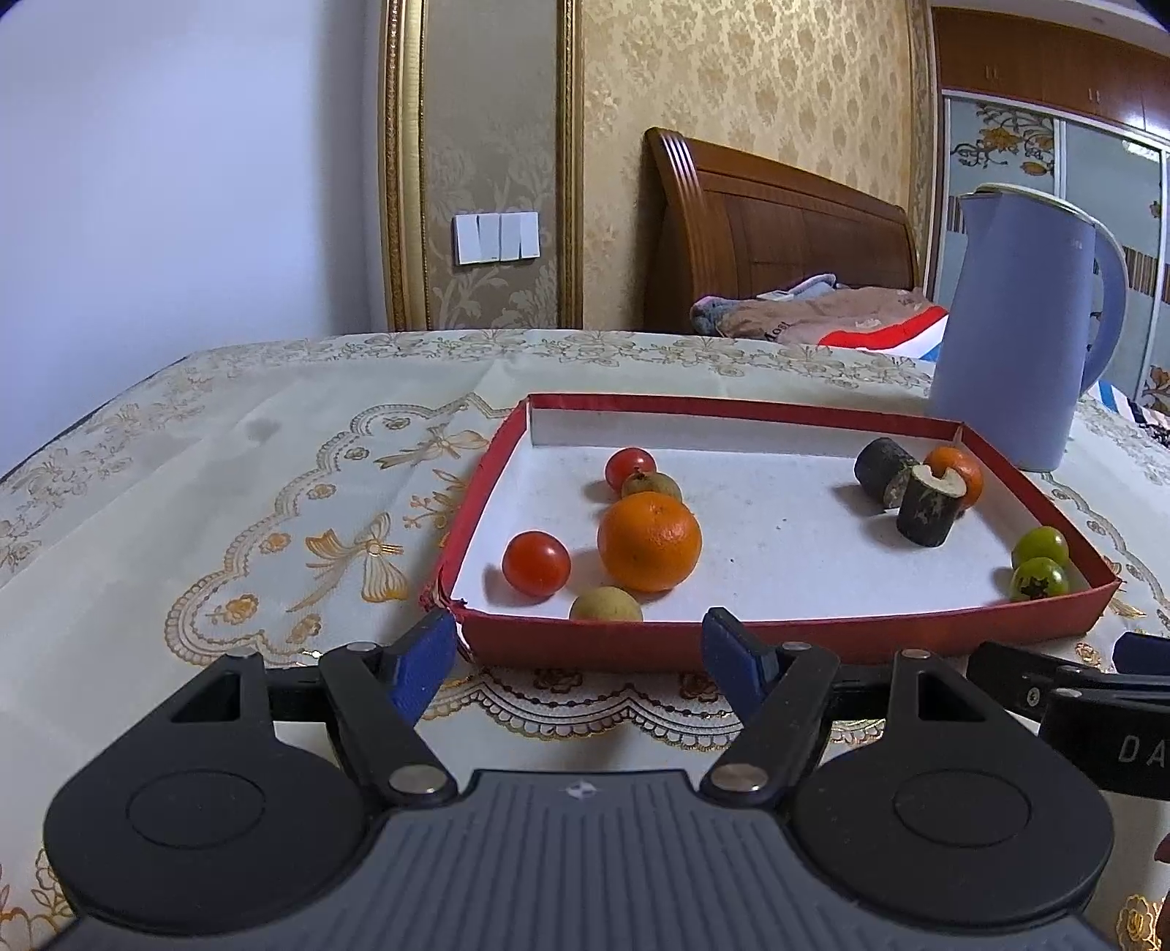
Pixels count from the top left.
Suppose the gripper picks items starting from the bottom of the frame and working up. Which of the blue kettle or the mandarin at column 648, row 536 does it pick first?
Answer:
the mandarin
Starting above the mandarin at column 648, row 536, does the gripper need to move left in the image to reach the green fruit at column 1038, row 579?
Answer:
no
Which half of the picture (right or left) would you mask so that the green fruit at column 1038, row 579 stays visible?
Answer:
left
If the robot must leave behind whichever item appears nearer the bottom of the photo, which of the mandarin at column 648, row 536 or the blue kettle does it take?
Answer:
the blue kettle
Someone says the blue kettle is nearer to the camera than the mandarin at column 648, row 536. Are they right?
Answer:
no
